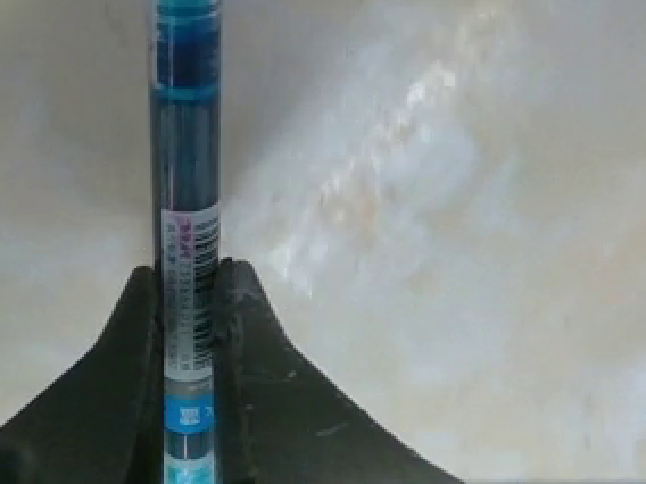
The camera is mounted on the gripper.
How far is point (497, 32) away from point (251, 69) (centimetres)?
4
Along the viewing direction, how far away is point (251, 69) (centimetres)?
15
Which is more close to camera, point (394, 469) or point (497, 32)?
point (394, 469)
